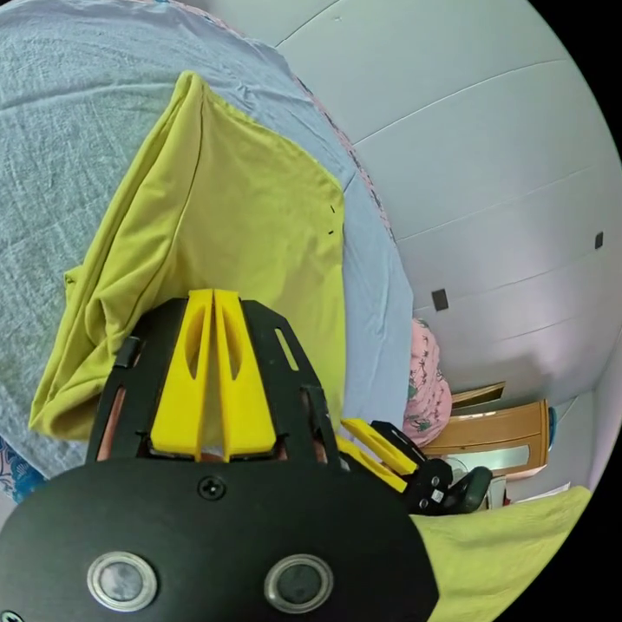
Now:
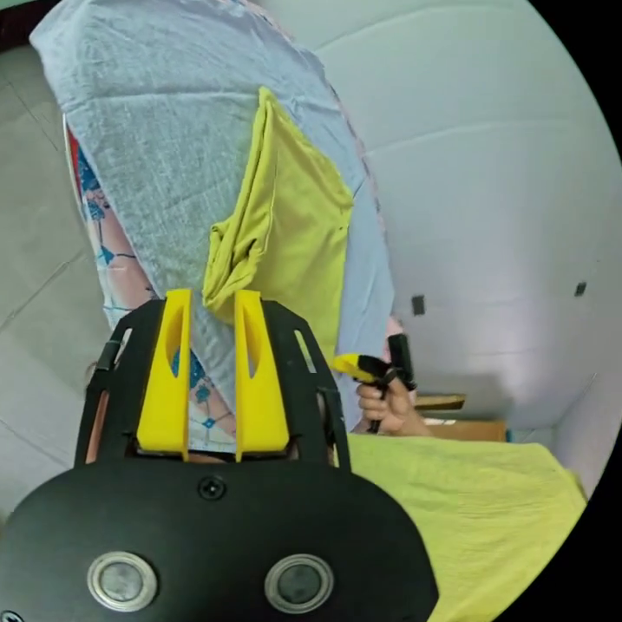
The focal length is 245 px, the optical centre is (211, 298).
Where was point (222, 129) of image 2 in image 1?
[106, 128]
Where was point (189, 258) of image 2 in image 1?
[23, 339]
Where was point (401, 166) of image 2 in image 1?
[392, 152]
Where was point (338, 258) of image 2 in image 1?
[335, 273]
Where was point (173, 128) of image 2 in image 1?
[14, 145]
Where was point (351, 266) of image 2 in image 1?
[357, 278]
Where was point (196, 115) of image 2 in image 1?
[60, 119]
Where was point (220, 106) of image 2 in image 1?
[108, 101]
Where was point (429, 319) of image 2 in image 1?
[454, 312]
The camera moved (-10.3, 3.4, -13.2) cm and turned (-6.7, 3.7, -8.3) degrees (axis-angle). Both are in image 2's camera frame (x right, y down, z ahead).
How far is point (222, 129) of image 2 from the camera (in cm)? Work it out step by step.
In image 1: (106, 128)
Lens distortion: too large to triangulate
Depth ≈ 29.6 cm
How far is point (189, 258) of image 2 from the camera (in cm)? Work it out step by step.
In image 1: (23, 339)
Lens distortion: too large to triangulate
Depth ≈ 24.9 cm
